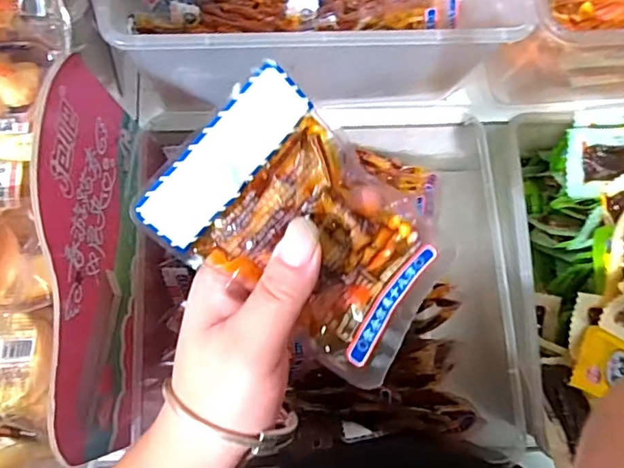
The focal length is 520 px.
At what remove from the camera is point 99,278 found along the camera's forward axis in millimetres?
375

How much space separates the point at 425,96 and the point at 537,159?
0.556 ft

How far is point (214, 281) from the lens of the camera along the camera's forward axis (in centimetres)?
20.6

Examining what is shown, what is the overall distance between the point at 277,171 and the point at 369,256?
0.196ft

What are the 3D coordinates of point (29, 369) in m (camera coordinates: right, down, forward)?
(-0.196, 0.094, 0.348)

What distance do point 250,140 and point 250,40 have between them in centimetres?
16.9

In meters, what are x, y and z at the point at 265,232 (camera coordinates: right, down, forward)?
(-0.019, -0.001, 0.204)

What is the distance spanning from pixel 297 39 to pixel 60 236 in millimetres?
200

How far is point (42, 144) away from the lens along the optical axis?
30.6cm

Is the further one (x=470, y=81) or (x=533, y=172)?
(x=533, y=172)

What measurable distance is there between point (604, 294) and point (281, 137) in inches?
14.73

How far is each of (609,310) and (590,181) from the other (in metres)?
0.110

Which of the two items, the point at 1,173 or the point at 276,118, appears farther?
the point at 1,173

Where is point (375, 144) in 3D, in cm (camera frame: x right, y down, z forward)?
(6.3, -8.9, 52.5)

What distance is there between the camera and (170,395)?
20.8 centimetres

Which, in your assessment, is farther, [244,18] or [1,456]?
[244,18]

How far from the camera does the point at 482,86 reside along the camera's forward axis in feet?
1.615

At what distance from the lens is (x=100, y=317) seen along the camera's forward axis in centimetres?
37.5

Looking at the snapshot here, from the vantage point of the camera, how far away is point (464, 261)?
0.539 meters

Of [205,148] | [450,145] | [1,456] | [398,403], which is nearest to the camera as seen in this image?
[205,148]

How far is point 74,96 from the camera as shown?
1.106ft

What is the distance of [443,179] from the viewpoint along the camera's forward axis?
53.1 cm

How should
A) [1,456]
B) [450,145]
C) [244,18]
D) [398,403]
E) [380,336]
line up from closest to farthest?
[380,336] → [1,456] → [244,18] → [398,403] → [450,145]
